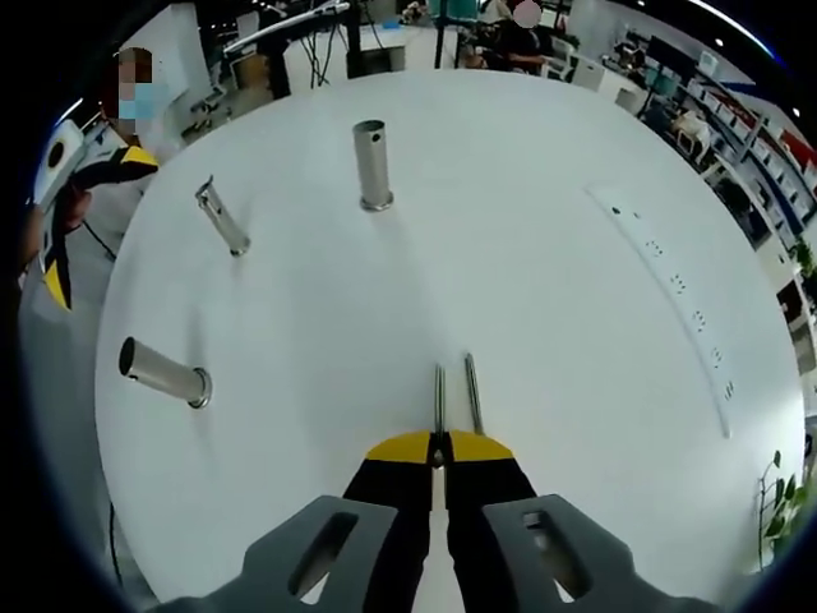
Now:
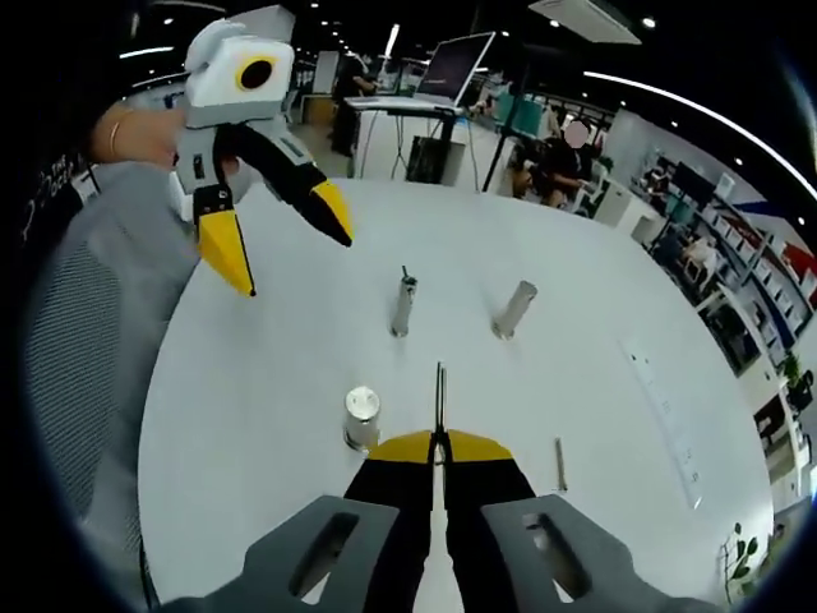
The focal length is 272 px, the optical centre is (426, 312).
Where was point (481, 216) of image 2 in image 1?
[383, 91]
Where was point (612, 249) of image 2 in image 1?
[574, 101]
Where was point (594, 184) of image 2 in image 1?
[560, 60]
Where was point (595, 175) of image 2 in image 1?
[559, 52]
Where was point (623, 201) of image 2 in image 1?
[596, 74]
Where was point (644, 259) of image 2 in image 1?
[620, 114]
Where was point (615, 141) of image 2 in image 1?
[578, 21]
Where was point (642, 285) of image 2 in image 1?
[621, 134]
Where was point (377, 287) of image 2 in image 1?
[231, 208]
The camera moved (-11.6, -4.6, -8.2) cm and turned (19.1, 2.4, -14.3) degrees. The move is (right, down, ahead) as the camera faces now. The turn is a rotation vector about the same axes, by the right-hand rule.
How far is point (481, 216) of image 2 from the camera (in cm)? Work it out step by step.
Match in image 1: (383, 91)
Lens distortion: too large to triangulate
Estimated depth: about 49.0 cm
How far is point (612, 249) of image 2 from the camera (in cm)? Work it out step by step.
Match in image 1: (574, 101)
Lens distortion: too large to triangulate
Estimated depth: about 59.2 cm
